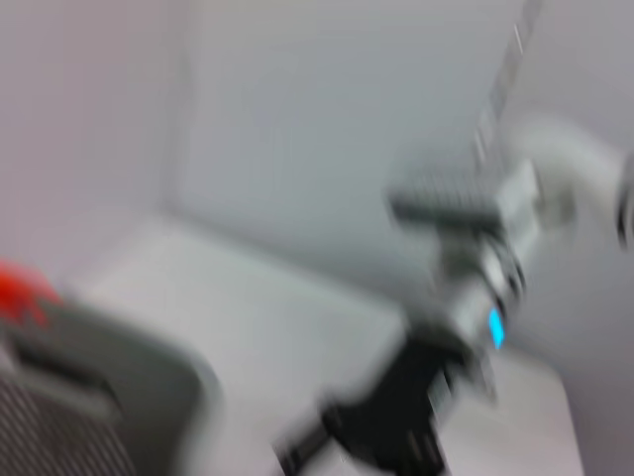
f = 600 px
3D dist the spot at (x=32, y=412) to the spot at (x=283, y=227): 514 mm.
3D dist the spot at (x=295, y=96) to the spot at (x=264, y=158): 96 mm.
3D dist the spot at (x=417, y=278) to the spot at (x=120, y=346): 556 mm.
distant one of the spot at (x=32, y=412), the spot at (x=283, y=227): The spot at (x=283, y=227).
